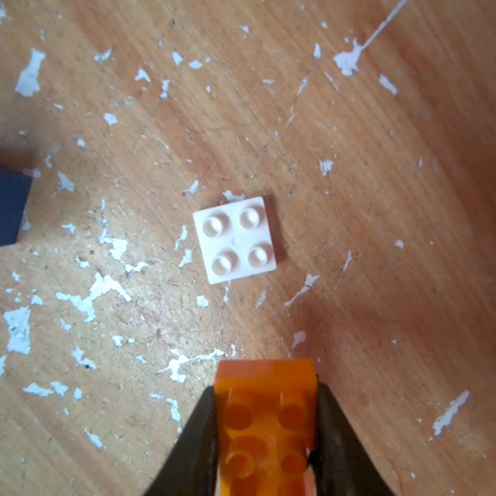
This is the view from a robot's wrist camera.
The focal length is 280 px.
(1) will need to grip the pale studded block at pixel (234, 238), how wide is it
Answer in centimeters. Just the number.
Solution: 3.2
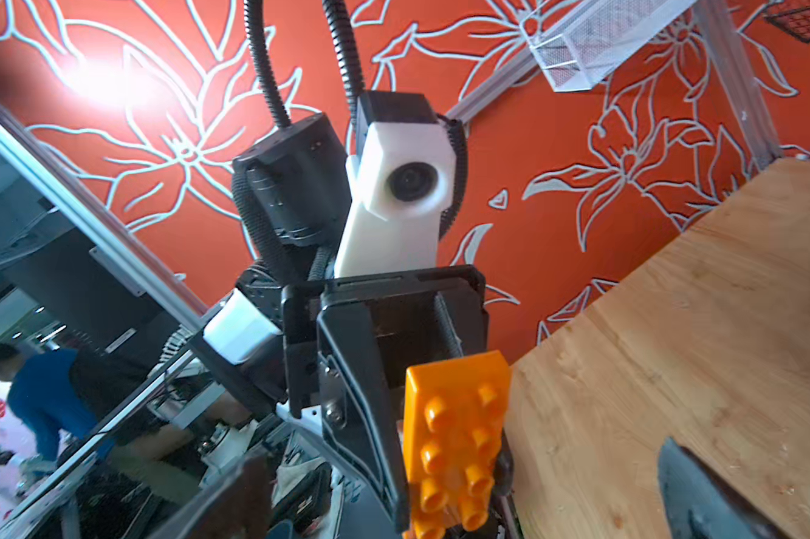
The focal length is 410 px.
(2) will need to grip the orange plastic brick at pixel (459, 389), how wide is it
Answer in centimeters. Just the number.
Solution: 3.2
